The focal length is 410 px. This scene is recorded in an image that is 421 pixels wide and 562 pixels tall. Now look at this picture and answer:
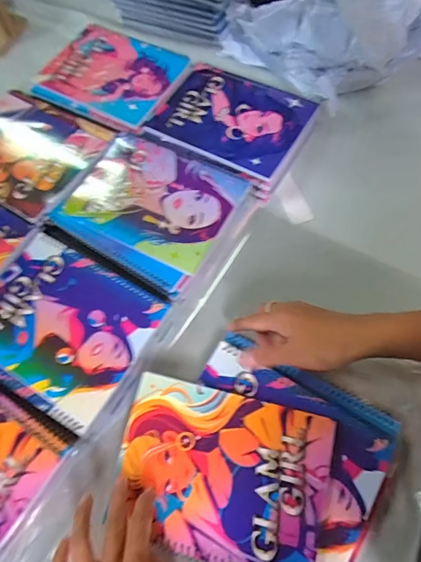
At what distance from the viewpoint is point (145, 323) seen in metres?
0.441

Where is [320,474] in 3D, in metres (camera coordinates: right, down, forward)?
(0.102, 0.180, 0.377)

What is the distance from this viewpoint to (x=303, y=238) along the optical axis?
504 mm

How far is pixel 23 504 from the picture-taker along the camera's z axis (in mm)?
375

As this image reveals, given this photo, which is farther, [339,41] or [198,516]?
[339,41]

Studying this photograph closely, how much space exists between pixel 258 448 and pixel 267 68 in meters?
0.538

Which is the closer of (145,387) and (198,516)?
(198,516)

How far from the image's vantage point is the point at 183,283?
0.468 metres

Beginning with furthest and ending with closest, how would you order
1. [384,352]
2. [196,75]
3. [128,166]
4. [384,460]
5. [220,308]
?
[196,75] > [128,166] > [220,308] > [384,460] > [384,352]

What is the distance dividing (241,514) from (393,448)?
0.518 feet

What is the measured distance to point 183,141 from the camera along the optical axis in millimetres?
549

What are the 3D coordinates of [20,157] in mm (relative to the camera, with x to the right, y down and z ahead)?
(-259, -169, 553)

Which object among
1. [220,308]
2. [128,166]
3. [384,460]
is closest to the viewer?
[384,460]

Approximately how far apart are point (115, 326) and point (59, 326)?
0.201 feet

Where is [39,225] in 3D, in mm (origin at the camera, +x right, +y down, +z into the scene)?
(-215, -69, 511)

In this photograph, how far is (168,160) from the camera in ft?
1.757

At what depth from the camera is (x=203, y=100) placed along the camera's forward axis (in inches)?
22.79

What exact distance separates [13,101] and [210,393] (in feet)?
1.674

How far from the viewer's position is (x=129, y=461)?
15.54 inches

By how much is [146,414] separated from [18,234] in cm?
27.0

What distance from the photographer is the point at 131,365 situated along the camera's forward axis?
42.6 centimetres

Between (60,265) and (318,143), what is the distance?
1.256 feet

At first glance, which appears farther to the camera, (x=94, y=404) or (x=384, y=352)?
(x=94, y=404)
